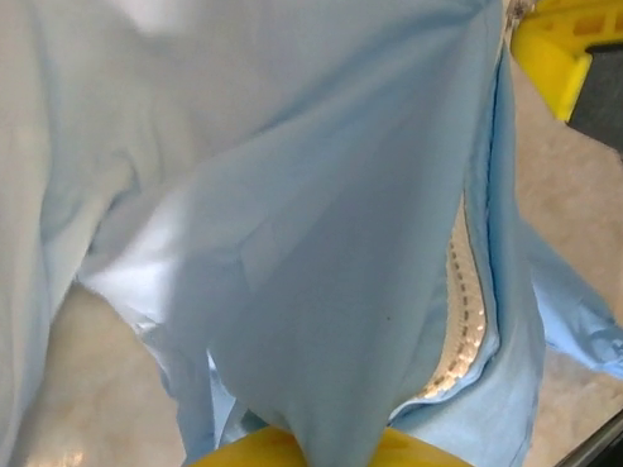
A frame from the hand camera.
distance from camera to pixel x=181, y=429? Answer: roughly 37.5 cm
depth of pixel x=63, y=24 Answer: roughly 41.1 cm
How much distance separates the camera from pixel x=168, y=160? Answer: roughly 40.5 cm
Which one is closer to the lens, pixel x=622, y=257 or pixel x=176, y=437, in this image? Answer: pixel x=176, y=437
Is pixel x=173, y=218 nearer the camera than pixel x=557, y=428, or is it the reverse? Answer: pixel x=173, y=218
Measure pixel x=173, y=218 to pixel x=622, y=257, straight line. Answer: roughly 57.9 cm
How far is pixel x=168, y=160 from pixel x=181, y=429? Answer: roughly 21.1 cm
